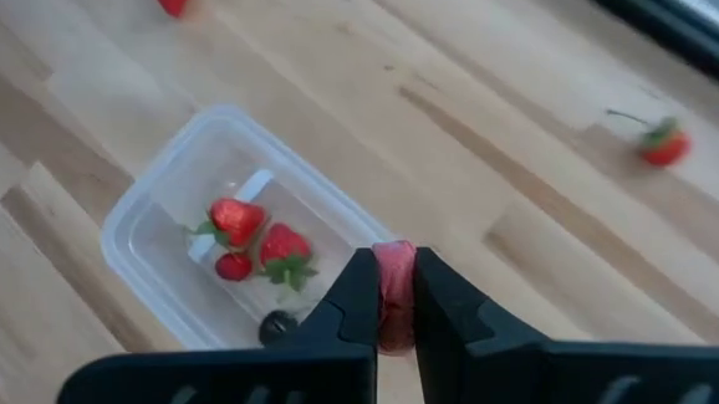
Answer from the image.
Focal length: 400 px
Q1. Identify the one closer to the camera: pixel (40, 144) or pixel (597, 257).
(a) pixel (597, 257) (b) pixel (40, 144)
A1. a

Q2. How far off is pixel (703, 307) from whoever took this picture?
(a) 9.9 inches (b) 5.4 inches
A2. a

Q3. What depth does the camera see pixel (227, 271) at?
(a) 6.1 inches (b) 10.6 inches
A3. b

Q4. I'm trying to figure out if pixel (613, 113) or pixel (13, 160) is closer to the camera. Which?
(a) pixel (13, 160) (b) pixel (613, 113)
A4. b

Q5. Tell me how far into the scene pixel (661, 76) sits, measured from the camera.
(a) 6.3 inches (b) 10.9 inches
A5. b

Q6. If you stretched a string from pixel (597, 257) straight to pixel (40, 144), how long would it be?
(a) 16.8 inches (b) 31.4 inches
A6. a

